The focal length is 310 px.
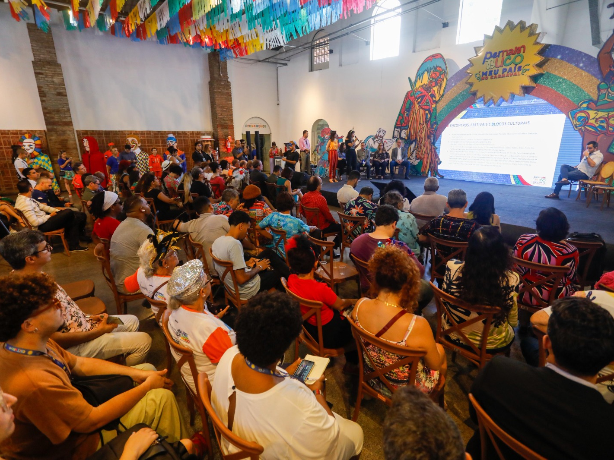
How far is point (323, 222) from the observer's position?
413 centimetres

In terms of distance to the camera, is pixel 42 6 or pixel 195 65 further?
pixel 195 65

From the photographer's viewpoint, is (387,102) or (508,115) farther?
(387,102)

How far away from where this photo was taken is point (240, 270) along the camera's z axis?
2456 mm

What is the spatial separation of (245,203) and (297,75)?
37.0 feet

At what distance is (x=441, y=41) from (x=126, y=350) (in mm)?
10178

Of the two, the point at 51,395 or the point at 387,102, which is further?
the point at 387,102

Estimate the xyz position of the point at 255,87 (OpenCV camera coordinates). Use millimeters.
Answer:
(-2271, -6254, 13436)

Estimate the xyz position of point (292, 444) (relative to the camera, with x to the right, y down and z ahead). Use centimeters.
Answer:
(-5, 69, 99)

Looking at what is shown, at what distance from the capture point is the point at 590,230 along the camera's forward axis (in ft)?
14.0

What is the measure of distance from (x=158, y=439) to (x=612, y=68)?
9.31 m

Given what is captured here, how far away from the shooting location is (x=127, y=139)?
10345 mm

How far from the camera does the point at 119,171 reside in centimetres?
699

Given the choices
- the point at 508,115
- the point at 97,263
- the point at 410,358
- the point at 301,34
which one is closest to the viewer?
the point at 410,358

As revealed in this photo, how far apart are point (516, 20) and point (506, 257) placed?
8.39 metres

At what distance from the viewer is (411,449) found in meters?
0.60

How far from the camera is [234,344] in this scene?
1.50 metres

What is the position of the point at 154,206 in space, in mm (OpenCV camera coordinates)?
(-2536, -398, 5102)

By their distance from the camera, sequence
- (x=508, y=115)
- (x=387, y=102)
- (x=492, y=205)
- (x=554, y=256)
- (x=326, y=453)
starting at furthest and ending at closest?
1. (x=387, y=102)
2. (x=508, y=115)
3. (x=492, y=205)
4. (x=554, y=256)
5. (x=326, y=453)

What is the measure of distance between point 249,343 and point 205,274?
76 cm

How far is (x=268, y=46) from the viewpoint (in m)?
7.67

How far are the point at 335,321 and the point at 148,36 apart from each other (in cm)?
1048

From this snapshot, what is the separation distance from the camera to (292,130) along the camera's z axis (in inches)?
558
